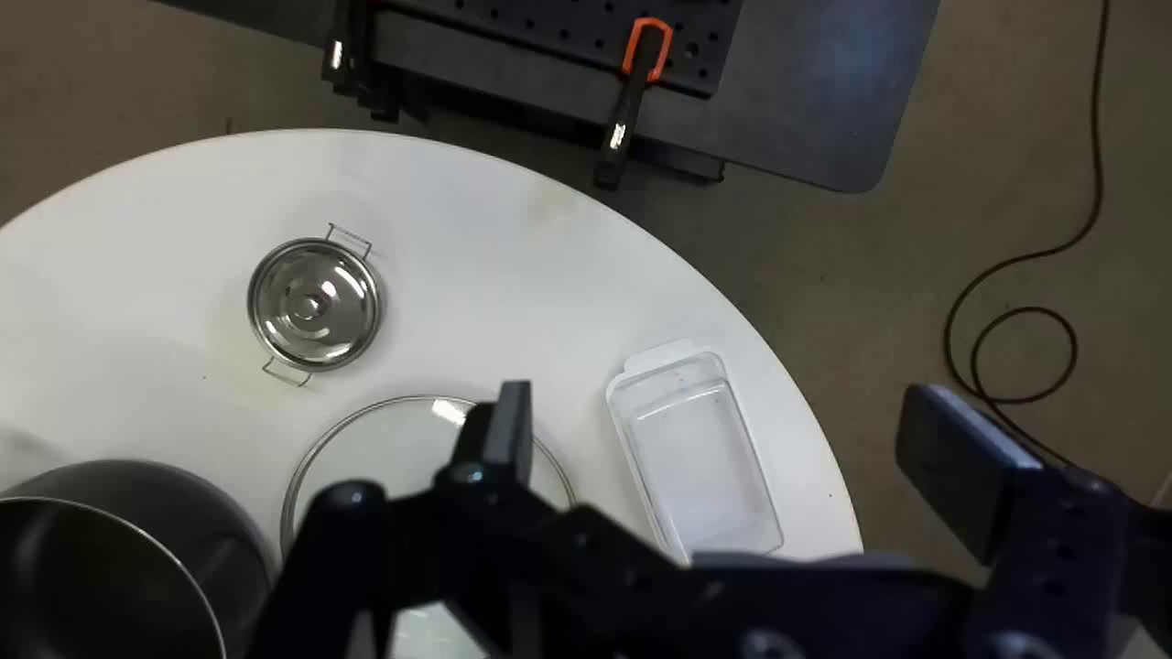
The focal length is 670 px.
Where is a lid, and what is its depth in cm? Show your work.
Location: (313, 302)
Edges: (262, 263), (369, 344)
Apparent span = sqrt((369 - 262)^2 + (344 - 263)^2) = 134 px
Physical span: about 9.6 cm
Distance = focal length * physical span / apparent span = 670 * 9.6 / 134 = 48.0 cm
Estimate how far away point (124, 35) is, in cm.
124.6
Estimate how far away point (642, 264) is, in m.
0.529
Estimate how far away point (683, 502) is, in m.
0.526
